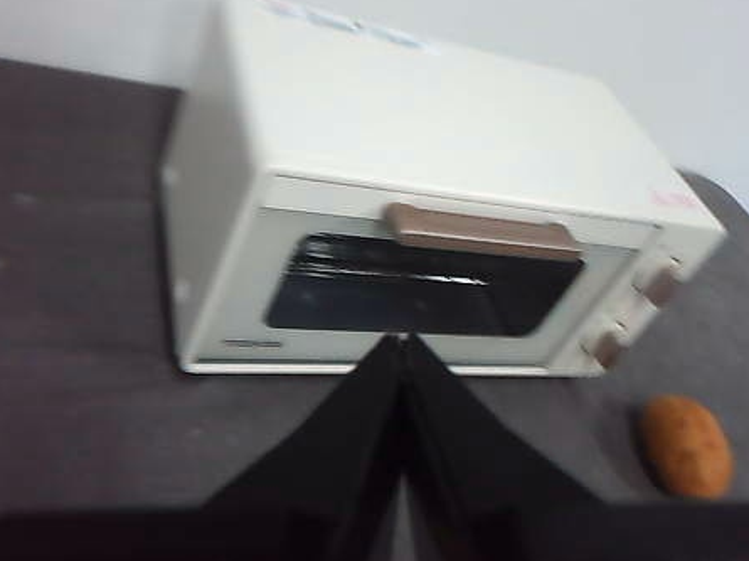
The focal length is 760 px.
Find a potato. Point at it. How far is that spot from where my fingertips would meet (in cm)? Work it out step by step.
Where the fingertips would meet: pixel (406, 388), depth: about 12.3 cm
Potato: pixel (687, 445), depth: about 60.3 cm
Forward = object depth - fingertip depth = 60.3 - 12.3 = 48.0 cm
Right of the fingertips: about 22.5 cm
Down from the fingertips: about 15.9 cm
Total distance = sqrt(forward^2 + right^2 + down^2) = sqrt(48.0^2 + 22.5^2 + 15.9^2) = 55.3 cm
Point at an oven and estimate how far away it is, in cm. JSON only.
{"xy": [423, 229], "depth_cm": 43.1}
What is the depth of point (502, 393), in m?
0.635
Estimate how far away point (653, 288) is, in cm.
57.1
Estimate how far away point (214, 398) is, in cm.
52.2
